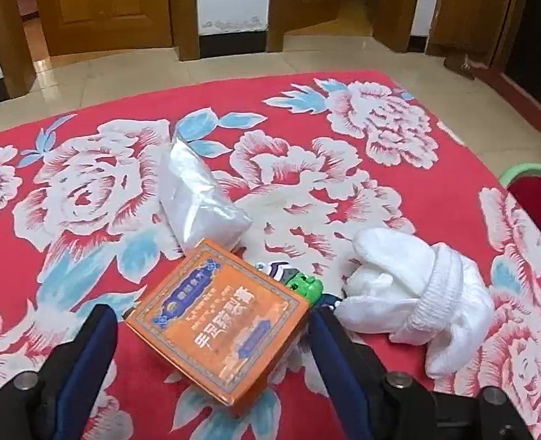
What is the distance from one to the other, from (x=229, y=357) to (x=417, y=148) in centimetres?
23.9

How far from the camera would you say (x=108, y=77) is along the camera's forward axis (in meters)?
1.441

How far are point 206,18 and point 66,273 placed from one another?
1.641m

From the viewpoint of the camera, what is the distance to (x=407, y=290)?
141 mm

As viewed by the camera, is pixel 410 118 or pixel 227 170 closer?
pixel 227 170

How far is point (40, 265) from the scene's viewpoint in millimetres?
163

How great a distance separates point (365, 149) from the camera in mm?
259

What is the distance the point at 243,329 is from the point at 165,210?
0.338ft

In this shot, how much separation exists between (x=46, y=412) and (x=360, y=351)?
0.084 metres

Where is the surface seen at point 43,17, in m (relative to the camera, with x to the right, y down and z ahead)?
(-1.244, -1.184, 1.425)

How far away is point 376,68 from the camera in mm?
1719

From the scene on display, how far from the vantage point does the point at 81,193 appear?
203mm

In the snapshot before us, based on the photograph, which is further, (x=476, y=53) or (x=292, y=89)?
(x=476, y=53)

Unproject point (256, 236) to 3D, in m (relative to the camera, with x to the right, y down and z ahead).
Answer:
(-0.008, 0.009, 0.193)

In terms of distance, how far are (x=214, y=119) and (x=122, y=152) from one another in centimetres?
7.8

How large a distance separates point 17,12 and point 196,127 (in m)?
1.735

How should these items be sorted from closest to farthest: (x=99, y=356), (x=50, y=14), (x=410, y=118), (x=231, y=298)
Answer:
(x=99, y=356), (x=231, y=298), (x=410, y=118), (x=50, y=14)

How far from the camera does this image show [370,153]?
0.842ft

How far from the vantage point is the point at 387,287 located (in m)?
0.144

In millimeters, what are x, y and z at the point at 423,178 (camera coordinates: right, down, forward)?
(116, -30, 244)

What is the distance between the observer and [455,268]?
13.9 cm

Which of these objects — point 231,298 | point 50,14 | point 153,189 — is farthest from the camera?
point 50,14

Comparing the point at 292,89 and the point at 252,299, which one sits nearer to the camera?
the point at 252,299
